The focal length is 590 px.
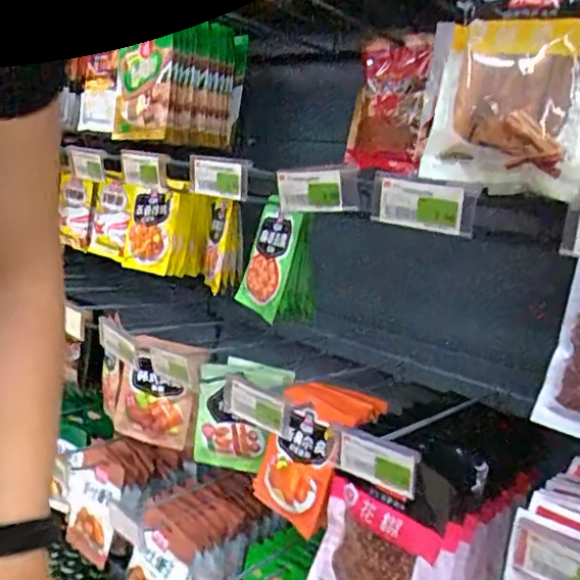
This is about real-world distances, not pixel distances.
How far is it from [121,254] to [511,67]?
705 mm

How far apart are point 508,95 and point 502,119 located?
0.022m

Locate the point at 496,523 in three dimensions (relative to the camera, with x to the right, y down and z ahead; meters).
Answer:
(0.255, 0.288, 0.729)

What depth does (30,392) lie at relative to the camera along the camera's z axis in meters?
0.401

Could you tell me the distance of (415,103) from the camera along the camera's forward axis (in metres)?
0.788

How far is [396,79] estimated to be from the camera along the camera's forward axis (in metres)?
0.815

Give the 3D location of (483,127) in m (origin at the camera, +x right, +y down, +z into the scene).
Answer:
(0.169, -0.142, 0.517)

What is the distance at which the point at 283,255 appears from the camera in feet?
2.435

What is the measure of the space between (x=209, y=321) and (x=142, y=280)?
0.508 ft

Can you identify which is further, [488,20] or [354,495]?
[354,495]

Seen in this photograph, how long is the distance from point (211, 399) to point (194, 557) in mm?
234

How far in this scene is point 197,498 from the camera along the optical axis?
36.20 inches

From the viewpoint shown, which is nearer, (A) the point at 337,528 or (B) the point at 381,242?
(A) the point at 337,528

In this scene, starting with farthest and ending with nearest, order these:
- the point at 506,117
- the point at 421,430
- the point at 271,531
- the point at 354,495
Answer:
1. the point at 271,531
2. the point at 421,430
3. the point at 354,495
4. the point at 506,117

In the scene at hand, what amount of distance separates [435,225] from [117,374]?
1.997 ft

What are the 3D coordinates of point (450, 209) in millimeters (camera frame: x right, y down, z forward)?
(135, -67, 496)

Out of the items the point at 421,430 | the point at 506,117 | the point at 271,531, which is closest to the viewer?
the point at 506,117

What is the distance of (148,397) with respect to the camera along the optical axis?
0.894 metres

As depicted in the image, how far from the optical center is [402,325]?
2.857 feet

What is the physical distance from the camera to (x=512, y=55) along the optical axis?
50.8 centimetres

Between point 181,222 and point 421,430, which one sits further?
point 181,222

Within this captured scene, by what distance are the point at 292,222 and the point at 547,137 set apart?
1.086ft

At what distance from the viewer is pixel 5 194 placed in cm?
37.7
